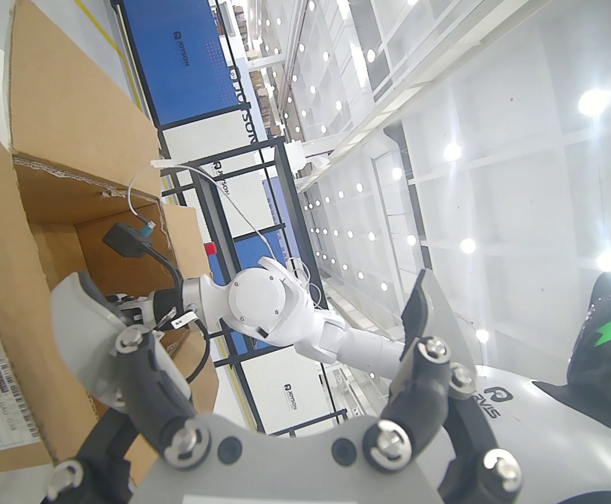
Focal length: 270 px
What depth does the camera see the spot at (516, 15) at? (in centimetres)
Approximately 280 centimetres.
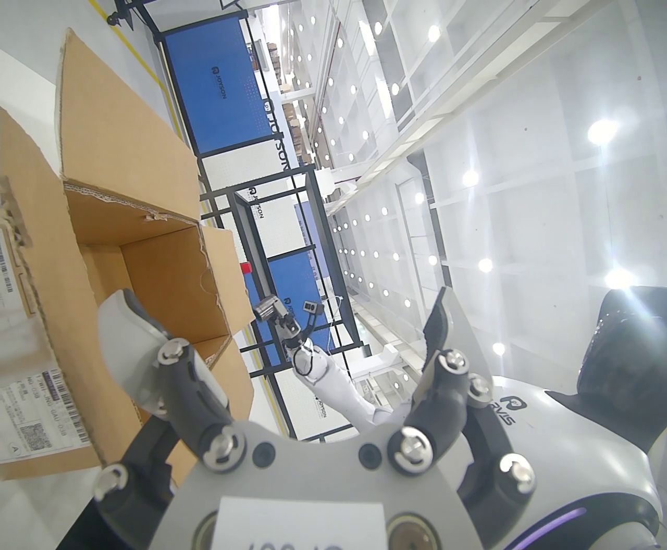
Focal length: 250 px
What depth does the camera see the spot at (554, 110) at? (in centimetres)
Approximately 277 centimetres.
